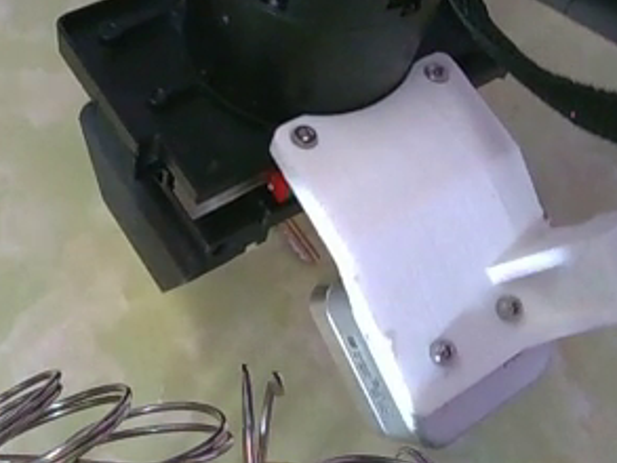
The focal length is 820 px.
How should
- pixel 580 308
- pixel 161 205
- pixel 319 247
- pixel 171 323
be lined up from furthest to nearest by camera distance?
pixel 319 247 > pixel 171 323 > pixel 161 205 > pixel 580 308

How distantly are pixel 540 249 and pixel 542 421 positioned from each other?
5.45 inches

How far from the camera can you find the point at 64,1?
13.12 inches

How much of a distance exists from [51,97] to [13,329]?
96 mm

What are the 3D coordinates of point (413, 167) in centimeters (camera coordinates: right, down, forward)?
(2.3, -1.4, 18.4)

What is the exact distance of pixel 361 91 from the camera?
0.604 feet

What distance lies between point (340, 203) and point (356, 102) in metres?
0.026

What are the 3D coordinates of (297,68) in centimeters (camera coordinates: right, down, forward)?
(-0.2, -3.5, 17.4)

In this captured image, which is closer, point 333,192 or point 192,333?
point 333,192

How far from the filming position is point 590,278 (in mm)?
171

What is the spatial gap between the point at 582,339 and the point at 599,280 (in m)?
0.157

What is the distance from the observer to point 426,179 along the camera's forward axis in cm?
18.3

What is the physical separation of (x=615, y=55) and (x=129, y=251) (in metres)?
0.254

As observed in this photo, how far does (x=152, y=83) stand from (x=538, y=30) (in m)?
0.257

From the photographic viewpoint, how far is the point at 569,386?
0.307 meters

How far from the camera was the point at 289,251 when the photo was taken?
0.304 meters

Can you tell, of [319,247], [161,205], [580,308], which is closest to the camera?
[580,308]

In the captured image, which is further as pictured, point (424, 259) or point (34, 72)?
point (34, 72)

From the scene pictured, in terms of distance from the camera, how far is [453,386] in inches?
6.99

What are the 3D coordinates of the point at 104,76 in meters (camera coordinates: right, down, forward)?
(-0.048, -0.036, 0.188)

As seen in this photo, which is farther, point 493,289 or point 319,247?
point 319,247

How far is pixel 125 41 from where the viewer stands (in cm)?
19.4

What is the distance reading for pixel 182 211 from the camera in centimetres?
20.5
